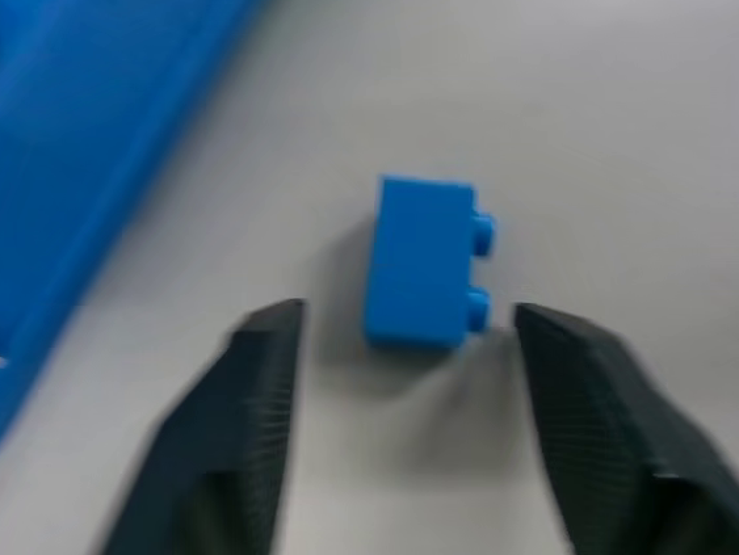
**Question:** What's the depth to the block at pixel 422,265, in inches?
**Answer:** Roughly 3.9 in from the viewpoint.

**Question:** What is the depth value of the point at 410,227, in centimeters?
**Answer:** That's 10.0 cm.

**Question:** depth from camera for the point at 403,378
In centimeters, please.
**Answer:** 10.7 cm.

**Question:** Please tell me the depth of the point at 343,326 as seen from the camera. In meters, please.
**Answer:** Somewhere near 0.112 m.

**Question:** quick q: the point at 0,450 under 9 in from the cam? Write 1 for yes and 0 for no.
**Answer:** 1

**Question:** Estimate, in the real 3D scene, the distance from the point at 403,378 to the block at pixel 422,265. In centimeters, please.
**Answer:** Approximately 2.5 cm.

